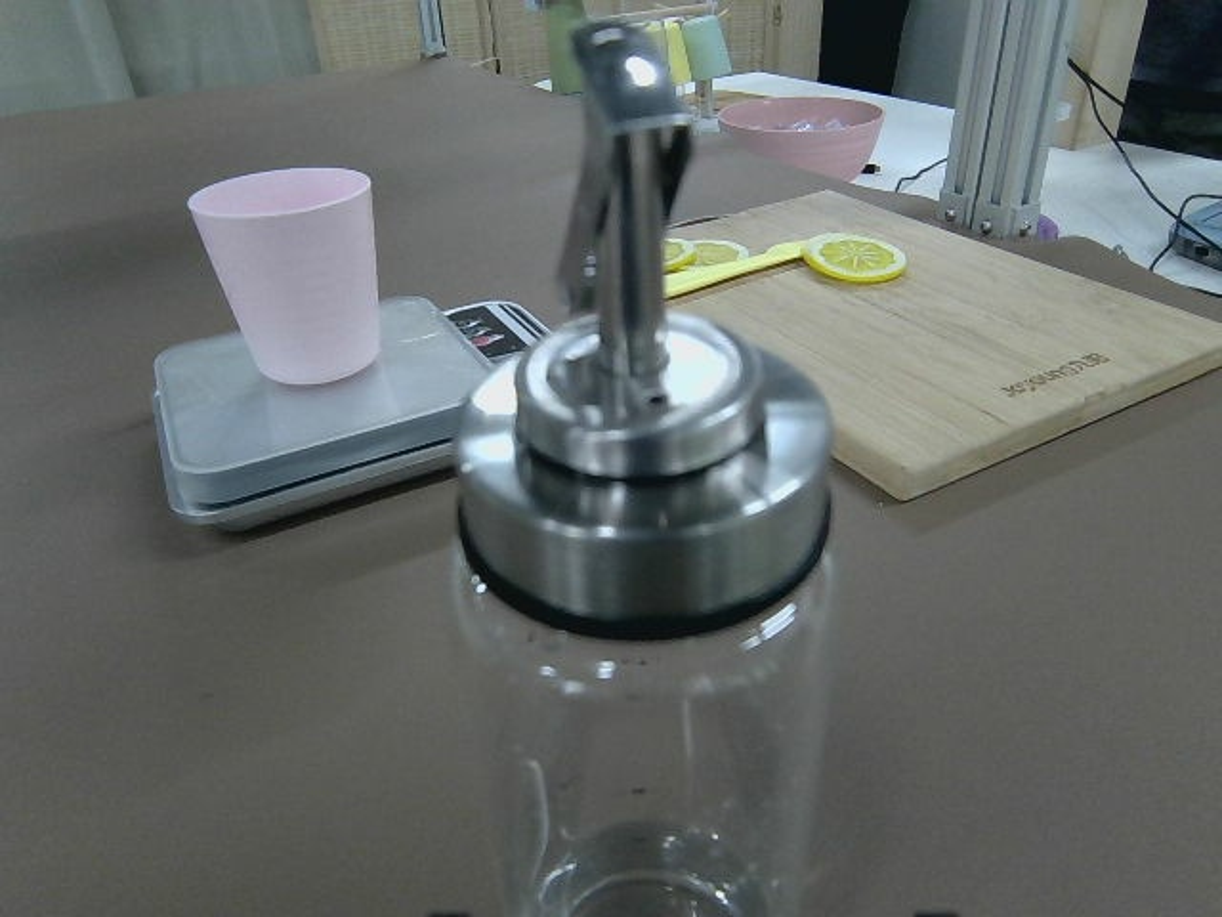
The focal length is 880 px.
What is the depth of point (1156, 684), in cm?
28.6
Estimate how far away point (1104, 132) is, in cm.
121.9
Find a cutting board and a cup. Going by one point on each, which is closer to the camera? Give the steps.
Cutting board: pixel (957, 363), depth ≈ 44.4 cm
Cup: pixel (287, 234), depth ≈ 35.7 cm
Comparison: 35.7 < 44.4
Closer to the camera: cup
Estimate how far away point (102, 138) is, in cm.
112.0
